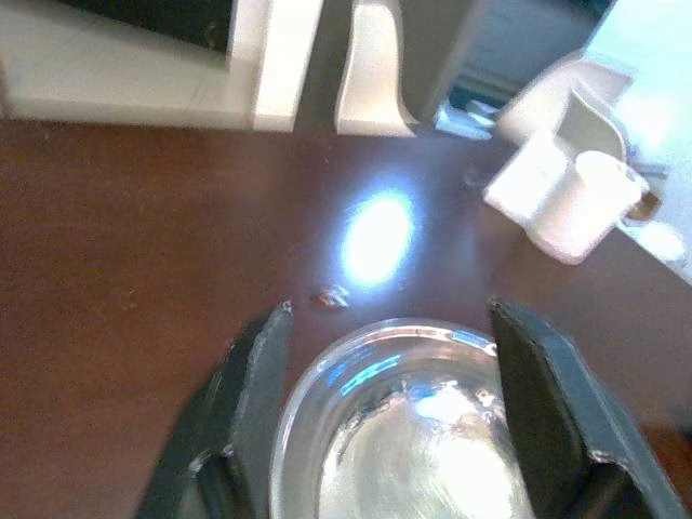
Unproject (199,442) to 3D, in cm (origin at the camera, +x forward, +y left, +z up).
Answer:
(6.7, 2.3, -2.8)

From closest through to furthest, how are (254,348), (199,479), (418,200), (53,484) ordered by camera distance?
(199,479) → (254,348) → (53,484) → (418,200)

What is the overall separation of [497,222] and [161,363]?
1.193 ft

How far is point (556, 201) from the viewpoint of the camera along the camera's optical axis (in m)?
0.48

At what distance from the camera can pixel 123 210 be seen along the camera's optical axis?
30.4 centimetres

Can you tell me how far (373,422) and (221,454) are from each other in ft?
0.58

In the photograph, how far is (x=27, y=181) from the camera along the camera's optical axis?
29.3 centimetres

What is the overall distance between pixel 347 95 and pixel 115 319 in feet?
2.92

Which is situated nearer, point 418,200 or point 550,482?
point 550,482

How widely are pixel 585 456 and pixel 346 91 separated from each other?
1.03 m

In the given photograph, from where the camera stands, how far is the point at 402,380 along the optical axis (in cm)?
24.6

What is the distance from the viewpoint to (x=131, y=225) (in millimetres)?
295

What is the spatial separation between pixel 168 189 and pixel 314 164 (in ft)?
0.49

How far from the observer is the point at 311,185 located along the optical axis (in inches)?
16.02

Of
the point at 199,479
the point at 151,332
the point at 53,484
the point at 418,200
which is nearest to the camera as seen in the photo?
the point at 199,479

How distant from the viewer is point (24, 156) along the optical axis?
310 millimetres

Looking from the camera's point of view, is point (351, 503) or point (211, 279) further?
point (211, 279)

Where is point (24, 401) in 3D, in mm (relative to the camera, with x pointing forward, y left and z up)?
(195, 143, -64)

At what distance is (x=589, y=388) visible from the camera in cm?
7.5

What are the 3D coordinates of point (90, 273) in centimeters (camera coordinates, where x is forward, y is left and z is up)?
(25.7, 15.1, -0.9)

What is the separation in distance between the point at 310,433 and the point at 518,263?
28.9 cm

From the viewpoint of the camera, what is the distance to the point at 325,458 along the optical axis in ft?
0.69
